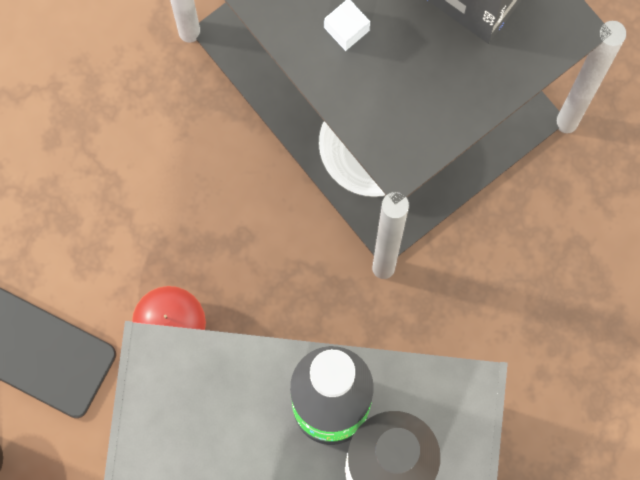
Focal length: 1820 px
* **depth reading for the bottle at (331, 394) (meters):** 1.21
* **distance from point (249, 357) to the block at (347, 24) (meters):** 0.28
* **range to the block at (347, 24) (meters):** 1.46
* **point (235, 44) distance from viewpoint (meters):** 1.78
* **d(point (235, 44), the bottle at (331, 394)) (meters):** 0.65
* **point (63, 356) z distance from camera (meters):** 1.72
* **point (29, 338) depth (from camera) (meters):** 1.72
